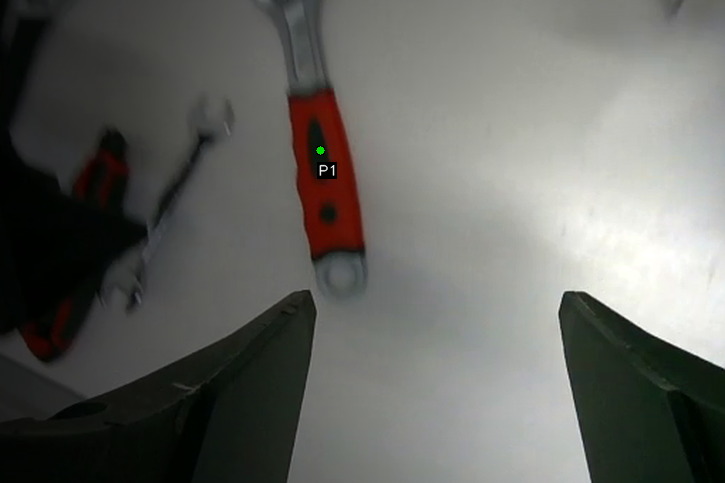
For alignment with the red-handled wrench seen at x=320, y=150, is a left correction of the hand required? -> Yes.
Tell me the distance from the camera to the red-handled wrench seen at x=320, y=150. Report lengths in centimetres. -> About 33.7 centimetres.
